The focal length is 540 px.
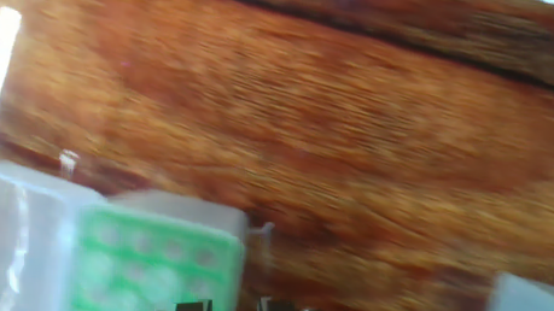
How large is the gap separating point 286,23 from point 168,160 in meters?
0.140

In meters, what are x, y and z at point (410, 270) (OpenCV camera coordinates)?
(0.103, 0.089, 0.427)

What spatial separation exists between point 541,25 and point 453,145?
0.361ft

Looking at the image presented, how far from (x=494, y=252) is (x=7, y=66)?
401 millimetres

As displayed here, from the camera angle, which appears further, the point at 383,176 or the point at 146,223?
the point at 383,176

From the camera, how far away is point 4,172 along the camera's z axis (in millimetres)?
417

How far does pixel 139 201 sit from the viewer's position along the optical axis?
15.26 inches

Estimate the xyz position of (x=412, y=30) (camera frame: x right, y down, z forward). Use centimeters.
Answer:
(10.2, -9.5, 42.1)

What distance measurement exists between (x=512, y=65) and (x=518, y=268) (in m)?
0.154

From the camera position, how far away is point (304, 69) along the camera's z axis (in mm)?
420

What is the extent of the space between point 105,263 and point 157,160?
0.148 m

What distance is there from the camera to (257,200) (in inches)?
16.63

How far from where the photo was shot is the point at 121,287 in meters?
0.281

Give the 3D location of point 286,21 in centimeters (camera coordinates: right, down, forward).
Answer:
(0.7, -10.3, 41.8)

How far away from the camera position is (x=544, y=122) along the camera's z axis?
426 millimetres

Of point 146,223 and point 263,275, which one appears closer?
point 146,223

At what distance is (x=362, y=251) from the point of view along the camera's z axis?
426mm

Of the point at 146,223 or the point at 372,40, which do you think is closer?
the point at 146,223

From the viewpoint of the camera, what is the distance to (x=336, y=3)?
41.9 centimetres

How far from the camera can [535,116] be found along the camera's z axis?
1.397ft

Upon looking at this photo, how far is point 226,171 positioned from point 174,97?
71 millimetres
